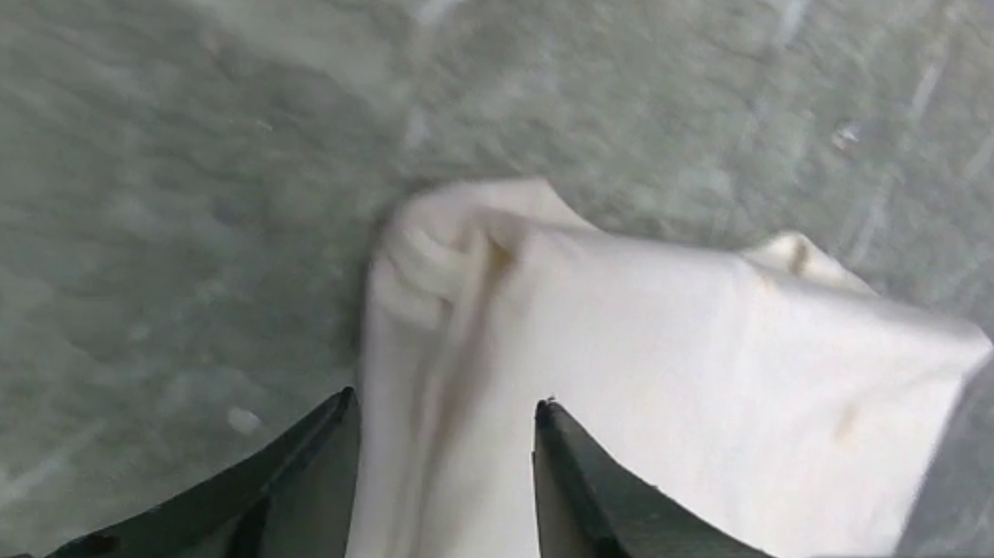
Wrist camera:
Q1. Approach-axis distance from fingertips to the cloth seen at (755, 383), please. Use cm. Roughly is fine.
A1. Roughly 7 cm

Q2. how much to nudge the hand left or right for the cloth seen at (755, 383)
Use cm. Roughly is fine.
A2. 11 cm to the right

